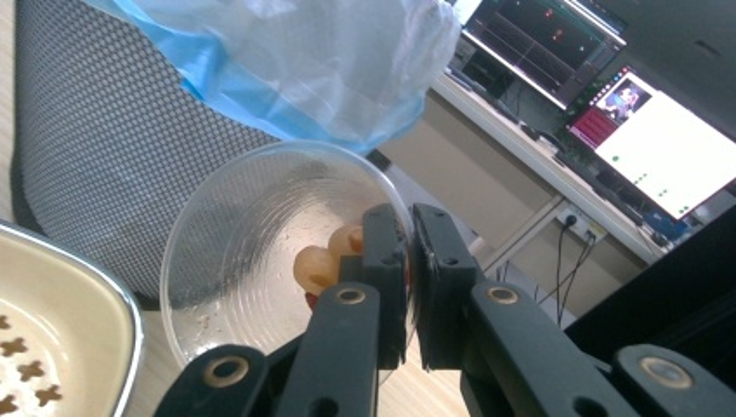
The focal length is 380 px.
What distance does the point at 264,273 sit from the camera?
0.170m

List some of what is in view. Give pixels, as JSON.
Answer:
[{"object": "clear plastic cup", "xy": [261, 252]}]

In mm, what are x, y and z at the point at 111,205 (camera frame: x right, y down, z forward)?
(-148, -1, 217)

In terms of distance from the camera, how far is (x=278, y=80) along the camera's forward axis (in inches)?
6.35

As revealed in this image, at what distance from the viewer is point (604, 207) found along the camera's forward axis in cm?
132.8

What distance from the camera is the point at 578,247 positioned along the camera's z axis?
4.497 feet

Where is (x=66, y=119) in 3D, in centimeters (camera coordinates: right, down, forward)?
(-15.7, -4.7, 19.6)

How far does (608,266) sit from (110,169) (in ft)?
5.091

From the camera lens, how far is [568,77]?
59.76 inches

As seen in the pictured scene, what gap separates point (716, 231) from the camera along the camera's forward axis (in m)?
1.050

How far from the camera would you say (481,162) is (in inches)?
55.81

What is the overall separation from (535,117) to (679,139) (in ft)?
1.713

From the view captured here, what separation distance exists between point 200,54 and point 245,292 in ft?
0.321

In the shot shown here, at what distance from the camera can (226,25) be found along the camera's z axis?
13.9cm

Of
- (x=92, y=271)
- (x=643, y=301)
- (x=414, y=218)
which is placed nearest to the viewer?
(x=414, y=218)

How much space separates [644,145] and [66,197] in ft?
5.810

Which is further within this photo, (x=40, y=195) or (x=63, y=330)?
(x=40, y=195)

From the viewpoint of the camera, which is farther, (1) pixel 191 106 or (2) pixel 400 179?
(2) pixel 400 179
